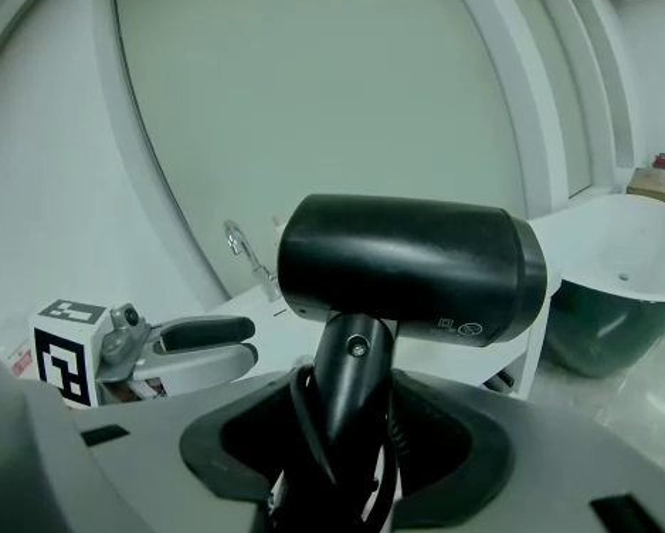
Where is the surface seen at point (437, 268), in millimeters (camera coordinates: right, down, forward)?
(46, 1, 88)

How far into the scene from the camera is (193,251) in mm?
757

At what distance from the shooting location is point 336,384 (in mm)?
91

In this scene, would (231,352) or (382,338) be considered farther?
(231,352)

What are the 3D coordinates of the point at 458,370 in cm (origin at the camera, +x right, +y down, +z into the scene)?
(17.5, 14.8, 25.6)

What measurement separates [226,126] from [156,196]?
0.36m

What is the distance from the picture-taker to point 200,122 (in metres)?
0.62

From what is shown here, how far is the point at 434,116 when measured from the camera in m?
0.72

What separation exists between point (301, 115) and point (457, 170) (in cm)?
68.2

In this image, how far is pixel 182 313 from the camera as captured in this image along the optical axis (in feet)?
2.13

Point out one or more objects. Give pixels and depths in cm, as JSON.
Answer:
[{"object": "hair dryer", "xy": [406, 264], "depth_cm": 9.2}]

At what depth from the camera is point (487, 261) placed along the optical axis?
8.1 cm

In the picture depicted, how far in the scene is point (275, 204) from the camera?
75.1 cm

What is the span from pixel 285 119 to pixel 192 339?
75.1cm

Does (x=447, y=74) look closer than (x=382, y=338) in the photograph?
No

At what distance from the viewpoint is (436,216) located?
0.09m

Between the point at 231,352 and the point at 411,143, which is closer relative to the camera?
the point at 231,352

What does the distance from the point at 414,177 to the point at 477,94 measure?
551 mm
